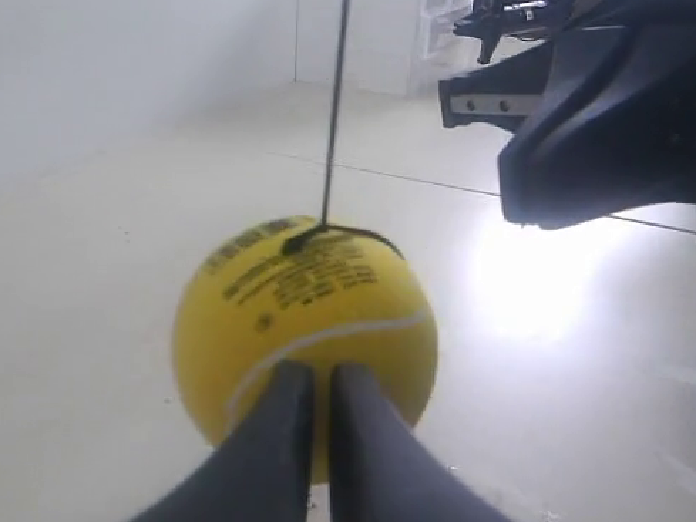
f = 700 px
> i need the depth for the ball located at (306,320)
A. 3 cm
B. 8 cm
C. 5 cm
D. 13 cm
D
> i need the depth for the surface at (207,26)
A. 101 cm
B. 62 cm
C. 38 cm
A
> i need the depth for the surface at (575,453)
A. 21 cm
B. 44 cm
B
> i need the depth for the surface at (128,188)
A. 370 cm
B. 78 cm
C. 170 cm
B
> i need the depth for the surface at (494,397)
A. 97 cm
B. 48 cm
B
